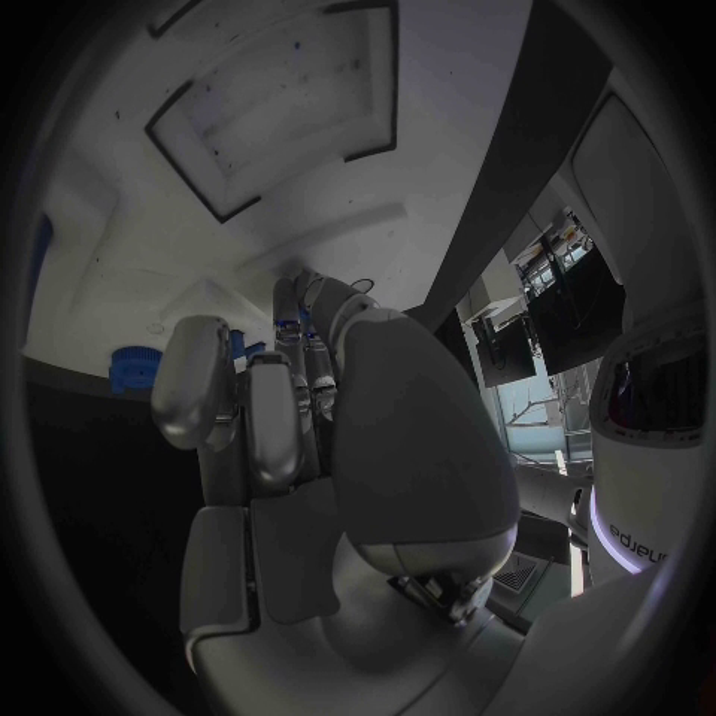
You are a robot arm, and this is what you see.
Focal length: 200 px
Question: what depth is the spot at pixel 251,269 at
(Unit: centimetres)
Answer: Around 10.7 centimetres.

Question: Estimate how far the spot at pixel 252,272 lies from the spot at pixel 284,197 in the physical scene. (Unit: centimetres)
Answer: Around 4.5 centimetres.

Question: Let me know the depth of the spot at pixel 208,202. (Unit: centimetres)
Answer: Around 4.9 centimetres.

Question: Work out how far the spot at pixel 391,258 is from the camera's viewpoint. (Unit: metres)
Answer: Around 0.139 metres.

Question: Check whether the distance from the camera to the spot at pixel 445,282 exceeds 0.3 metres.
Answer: No.

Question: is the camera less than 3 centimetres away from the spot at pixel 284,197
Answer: No.

